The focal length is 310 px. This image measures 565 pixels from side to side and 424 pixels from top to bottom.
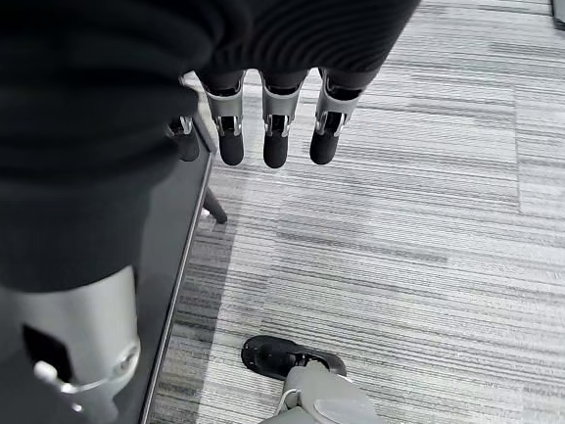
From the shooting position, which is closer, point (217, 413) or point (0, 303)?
point (0, 303)

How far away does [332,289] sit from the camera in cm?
59.0

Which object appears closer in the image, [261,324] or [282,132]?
[282,132]

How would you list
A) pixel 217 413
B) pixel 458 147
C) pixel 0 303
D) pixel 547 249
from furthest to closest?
pixel 458 147 > pixel 547 249 > pixel 217 413 > pixel 0 303

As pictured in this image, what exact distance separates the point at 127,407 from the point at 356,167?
566mm

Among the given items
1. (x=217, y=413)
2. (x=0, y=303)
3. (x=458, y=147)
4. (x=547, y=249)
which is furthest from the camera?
(x=458, y=147)

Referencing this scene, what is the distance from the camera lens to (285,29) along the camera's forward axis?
0.253 feet

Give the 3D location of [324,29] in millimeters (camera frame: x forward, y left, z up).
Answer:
(78, -10, 44)

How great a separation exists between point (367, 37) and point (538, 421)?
2.283 feet

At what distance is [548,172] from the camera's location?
64.3cm

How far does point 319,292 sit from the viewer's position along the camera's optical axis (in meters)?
0.590

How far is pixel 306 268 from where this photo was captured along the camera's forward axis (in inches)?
23.87

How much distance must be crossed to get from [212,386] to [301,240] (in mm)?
322

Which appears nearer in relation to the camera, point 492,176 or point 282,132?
point 282,132

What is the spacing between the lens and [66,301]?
0.191 ft

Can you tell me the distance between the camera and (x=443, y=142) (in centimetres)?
67.5

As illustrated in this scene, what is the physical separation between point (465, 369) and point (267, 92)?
23.44 inches

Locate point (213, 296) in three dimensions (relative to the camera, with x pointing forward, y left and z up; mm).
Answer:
(602, 138, -169)

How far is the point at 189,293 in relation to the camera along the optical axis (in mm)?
607

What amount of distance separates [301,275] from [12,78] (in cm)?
58.6

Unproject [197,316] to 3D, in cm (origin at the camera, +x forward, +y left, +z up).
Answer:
(59.2, 17.0, -20.8)

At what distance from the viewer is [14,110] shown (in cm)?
4.1
